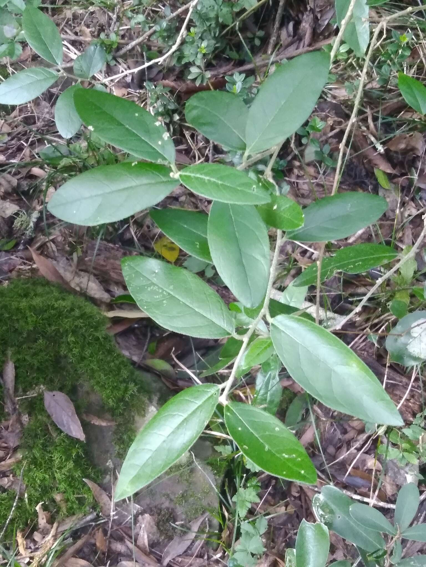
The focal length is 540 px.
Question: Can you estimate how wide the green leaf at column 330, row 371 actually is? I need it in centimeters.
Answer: 3.1 cm

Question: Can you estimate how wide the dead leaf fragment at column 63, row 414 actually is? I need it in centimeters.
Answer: 2.0 cm

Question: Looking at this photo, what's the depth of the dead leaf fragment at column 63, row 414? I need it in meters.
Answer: 0.441 m

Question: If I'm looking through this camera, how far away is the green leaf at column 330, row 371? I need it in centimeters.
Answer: 28.0 cm

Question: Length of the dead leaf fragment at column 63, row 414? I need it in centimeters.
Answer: 5.0 cm

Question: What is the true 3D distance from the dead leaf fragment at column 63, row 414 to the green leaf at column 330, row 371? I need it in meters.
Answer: 0.251 m

